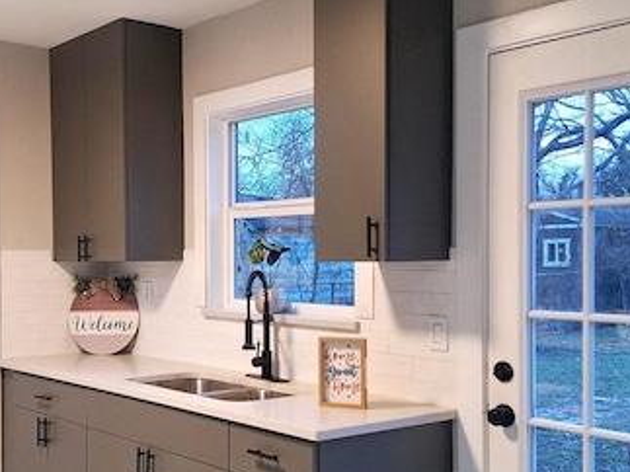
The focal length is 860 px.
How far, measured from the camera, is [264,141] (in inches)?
147

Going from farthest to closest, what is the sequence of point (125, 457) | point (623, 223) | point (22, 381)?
point (22, 381) > point (125, 457) > point (623, 223)

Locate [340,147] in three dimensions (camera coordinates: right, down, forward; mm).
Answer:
(77, -286, 2831)

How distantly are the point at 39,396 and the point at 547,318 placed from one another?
2.22 m

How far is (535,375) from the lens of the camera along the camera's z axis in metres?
2.68

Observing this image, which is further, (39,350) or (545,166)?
(39,350)

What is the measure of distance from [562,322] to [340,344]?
0.68 m

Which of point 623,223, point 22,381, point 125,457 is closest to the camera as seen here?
point 623,223

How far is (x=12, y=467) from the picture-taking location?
388 cm

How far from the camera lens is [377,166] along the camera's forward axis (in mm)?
2706

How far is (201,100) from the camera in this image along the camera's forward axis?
12.6 feet

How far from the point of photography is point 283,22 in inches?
137

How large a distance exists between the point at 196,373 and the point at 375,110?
1.52 m

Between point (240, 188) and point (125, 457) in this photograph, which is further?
point (240, 188)

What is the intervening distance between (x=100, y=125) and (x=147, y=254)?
0.64 metres

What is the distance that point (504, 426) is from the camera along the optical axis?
271 centimetres

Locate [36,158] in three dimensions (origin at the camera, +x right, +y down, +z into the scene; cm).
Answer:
(-140, -39, 417)

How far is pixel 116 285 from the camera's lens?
4268mm

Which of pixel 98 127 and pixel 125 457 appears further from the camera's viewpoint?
pixel 98 127

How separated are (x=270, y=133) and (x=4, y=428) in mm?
1897

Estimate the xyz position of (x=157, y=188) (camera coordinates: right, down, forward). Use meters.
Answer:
(-0.72, -0.22, 3.86)

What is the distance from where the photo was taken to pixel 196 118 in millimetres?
3887

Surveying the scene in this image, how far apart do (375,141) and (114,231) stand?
1.57 m
